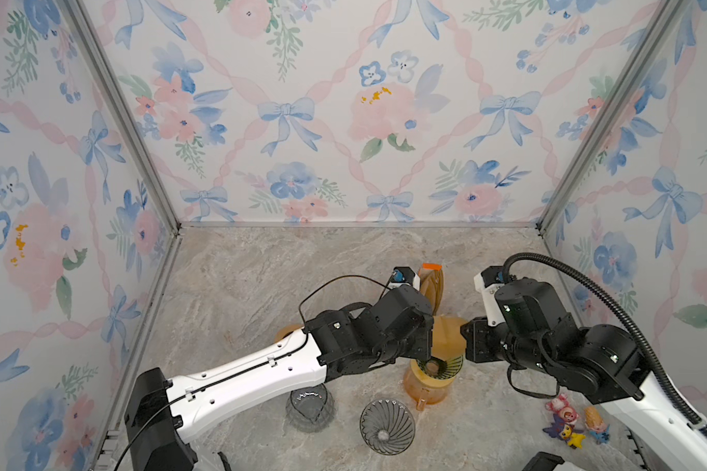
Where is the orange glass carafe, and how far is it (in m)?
(424, 389), 0.834 m
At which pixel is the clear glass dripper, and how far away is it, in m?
(389, 428), 0.823 m
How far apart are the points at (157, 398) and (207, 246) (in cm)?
77.7
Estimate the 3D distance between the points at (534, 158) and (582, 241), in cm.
27.3
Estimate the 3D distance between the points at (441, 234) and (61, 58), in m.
1.047
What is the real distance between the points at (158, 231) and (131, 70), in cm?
46.6
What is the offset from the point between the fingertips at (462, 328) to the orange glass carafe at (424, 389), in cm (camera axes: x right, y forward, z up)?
-4.0, 13.4, -15.4
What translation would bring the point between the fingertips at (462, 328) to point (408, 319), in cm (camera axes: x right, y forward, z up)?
-13.2, -18.2, 4.2
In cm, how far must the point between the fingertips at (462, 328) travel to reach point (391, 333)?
22.9
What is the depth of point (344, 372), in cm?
49.5
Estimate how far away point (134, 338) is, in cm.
103.8
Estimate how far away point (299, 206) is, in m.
1.231
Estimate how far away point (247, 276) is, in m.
1.114
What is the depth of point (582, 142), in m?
1.056
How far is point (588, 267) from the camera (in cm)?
108.2
